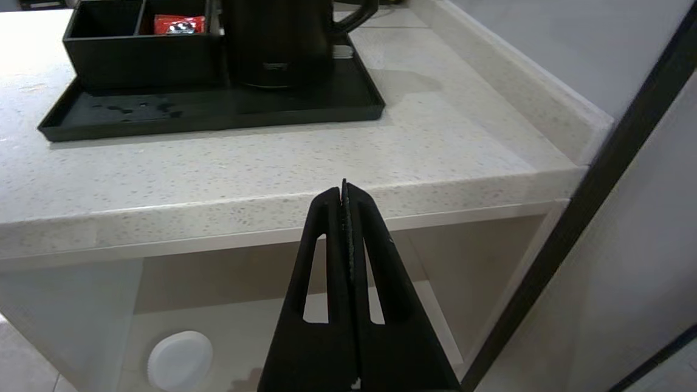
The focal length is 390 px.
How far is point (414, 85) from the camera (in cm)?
47.9
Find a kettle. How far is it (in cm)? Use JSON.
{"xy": [282, 29], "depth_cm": 43.0}
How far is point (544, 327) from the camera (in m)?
0.503
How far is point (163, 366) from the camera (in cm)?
58.5
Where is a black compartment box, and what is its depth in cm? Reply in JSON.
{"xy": [126, 58], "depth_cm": 43.8}
